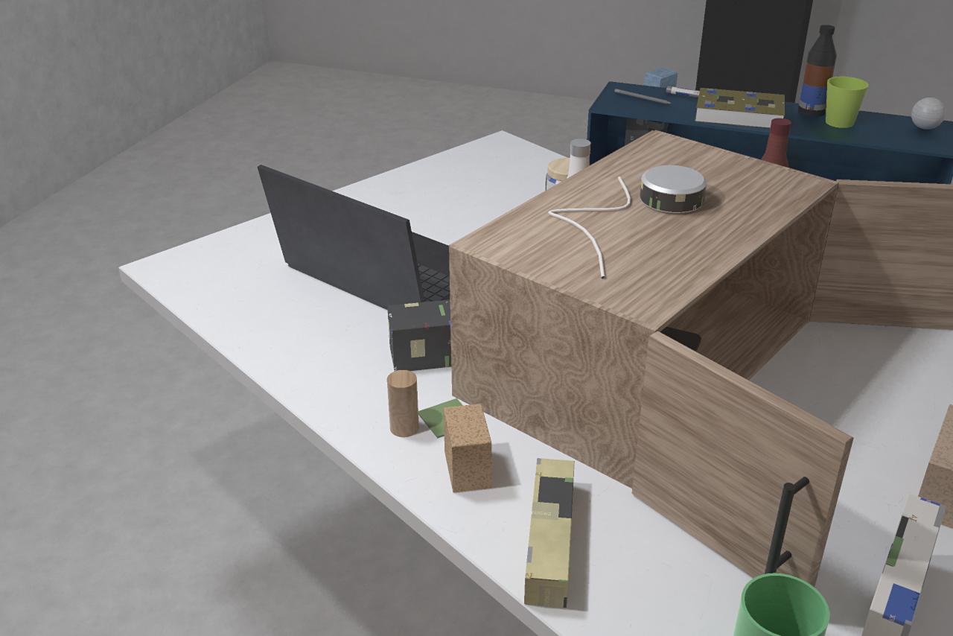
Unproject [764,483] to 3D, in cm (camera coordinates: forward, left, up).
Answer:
(101.6, -29.3, -16.9)

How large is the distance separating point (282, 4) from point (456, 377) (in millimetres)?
4139

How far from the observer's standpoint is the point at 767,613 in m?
1.00

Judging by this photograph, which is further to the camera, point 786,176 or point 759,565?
point 786,176

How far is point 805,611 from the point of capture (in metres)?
0.97

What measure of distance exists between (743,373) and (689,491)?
12.97 inches

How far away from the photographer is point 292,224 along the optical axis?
156.4cm

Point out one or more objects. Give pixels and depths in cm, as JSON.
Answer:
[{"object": "laptop", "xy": [354, 243], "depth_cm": 148.5}, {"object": "box", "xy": [467, 447], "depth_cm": 116.2}]

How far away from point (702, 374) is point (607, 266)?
21.7 centimetres

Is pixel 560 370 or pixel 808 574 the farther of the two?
pixel 560 370

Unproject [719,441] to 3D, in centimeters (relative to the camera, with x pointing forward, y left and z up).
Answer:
(104.4, -25.4, -13.0)

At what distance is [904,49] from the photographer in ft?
13.57

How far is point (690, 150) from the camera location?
1.48m

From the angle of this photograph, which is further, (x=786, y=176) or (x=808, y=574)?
(x=786, y=176)

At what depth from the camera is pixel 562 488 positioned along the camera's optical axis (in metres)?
1.15

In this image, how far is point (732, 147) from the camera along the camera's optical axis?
2.37 metres

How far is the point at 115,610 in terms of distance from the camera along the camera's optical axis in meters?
2.15

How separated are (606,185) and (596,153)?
3.389ft
